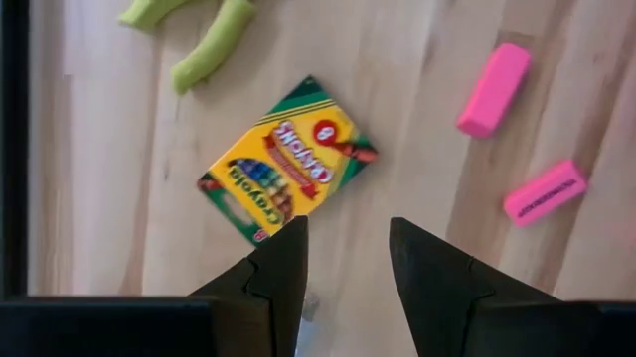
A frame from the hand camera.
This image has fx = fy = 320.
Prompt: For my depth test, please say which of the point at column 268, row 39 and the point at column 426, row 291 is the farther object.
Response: the point at column 268, row 39

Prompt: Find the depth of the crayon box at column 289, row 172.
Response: about 0.224 m

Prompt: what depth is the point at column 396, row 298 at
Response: about 0.246 m

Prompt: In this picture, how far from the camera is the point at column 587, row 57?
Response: about 0.211 m

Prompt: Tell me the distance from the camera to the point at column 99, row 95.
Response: about 0.231 m

